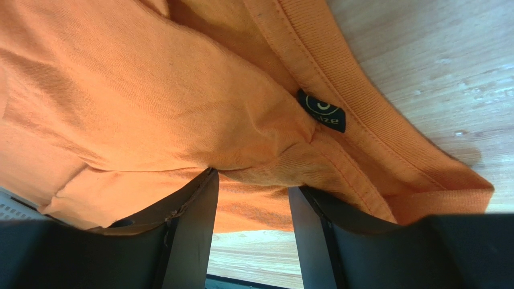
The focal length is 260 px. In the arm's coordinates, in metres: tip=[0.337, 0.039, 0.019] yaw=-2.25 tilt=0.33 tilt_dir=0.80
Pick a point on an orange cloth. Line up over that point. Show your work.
Orange cloth: pixel (152, 83)
Going straight down, the gripper lands at: (252, 173)
Offset right in the picture ≈ -0.048 m
Offset up in the picture ≈ 0.052 m
Picture right, in the arm's axes = (cos(yaw), sin(yaw)) = (cos(-2.25), sin(-2.25)) = (-0.628, -0.778)
Picture up, in the arm's axes = (-sin(yaw), cos(yaw)) = (0.778, -0.628)
Move = offset right × picture right + offset up × picture up = -0.048 × (-0.628, -0.778) + 0.052 × (0.778, -0.628) = (0.071, 0.005) m
Goal = tip + move = (0.337, 0.039) + (0.071, 0.005) = (0.408, 0.044) m
Distance to move = √(0.071² + 0.005²) = 0.071 m
Already lined up (within 0.02 m)? 0.071 ≥ 0.02, so no
